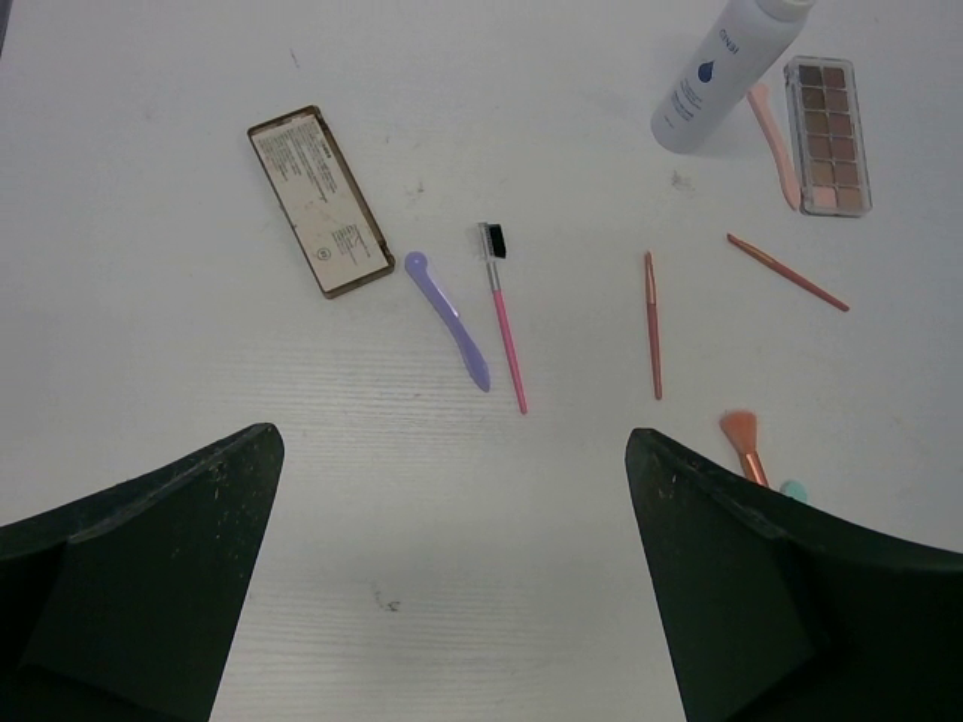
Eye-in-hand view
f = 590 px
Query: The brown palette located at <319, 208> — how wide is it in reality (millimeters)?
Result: It's about 51 millimeters across.
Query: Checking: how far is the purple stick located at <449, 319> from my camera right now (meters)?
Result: The purple stick located at <449, 319> sits about 0.392 meters away.
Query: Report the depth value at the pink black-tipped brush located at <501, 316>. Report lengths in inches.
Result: The depth is 15.6 inches.
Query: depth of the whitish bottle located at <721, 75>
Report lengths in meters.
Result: About 0.358 meters from the camera.
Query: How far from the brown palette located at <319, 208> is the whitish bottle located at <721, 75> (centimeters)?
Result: I get 26.6 centimeters.
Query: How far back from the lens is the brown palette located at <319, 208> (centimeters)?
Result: Somewhere near 38.6 centimeters.
